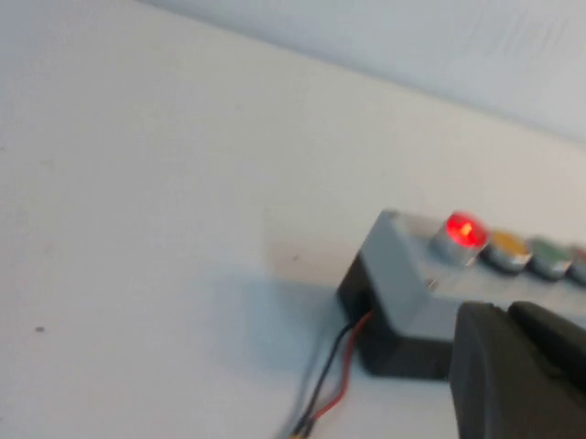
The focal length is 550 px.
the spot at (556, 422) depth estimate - 2.9 inches
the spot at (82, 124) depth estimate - 17.7 inches
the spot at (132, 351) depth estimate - 11.1 inches
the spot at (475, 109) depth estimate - 32.7 inches
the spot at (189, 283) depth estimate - 13.2 inches
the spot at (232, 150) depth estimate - 19.3 inches
